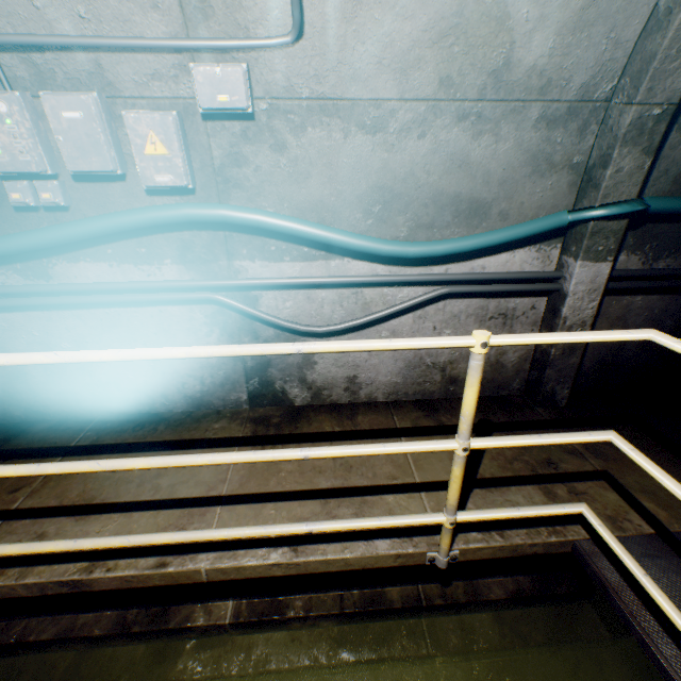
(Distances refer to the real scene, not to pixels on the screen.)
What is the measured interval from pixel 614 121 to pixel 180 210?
276 cm

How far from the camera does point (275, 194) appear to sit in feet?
7.48

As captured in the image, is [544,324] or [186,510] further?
[544,324]

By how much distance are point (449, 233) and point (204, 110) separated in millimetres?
1740

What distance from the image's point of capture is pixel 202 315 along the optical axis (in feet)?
8.60

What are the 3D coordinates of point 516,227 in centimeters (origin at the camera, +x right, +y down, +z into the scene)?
(123, -79, 238)

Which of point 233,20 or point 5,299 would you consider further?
point 5,299

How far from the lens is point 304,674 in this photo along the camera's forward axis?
209 centimetres

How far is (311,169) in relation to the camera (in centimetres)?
222

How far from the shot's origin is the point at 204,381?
2.86 metres

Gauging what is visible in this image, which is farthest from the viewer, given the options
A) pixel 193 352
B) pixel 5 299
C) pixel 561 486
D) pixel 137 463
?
pixel 5 299

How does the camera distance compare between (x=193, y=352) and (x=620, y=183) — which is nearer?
(x=193, y=352)

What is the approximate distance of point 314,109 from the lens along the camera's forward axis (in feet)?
6.71

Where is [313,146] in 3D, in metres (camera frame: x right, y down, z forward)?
(-0.17, -1.23, 2.16)

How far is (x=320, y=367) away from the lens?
9.48ft

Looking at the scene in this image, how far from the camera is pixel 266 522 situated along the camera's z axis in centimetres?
197

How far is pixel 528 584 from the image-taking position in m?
2.30

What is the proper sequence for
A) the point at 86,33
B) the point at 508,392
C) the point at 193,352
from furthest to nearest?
1. the point at 508,392
2. the point at 86,33
3. the point at 193,352

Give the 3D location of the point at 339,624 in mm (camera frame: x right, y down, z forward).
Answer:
(-3, 1848, 2219)

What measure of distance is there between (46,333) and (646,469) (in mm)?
3711

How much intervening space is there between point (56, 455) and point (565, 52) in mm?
4217

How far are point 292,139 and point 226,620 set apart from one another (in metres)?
3.03

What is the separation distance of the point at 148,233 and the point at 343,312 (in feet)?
4.85
